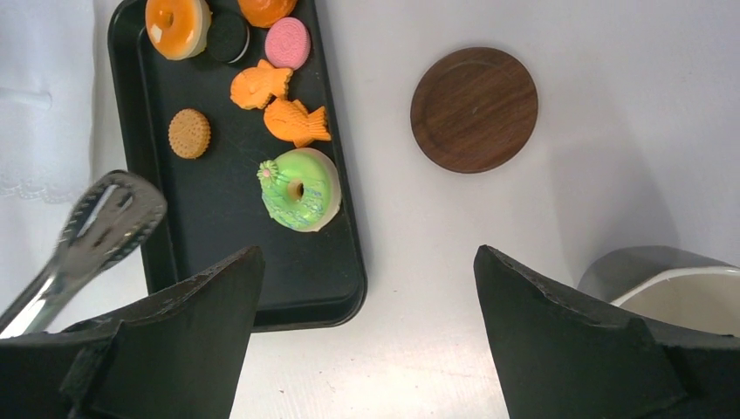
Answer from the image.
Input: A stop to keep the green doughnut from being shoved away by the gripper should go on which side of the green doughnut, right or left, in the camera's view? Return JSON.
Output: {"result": "left"}
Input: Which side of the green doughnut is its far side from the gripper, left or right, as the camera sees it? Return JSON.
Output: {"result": "left"}
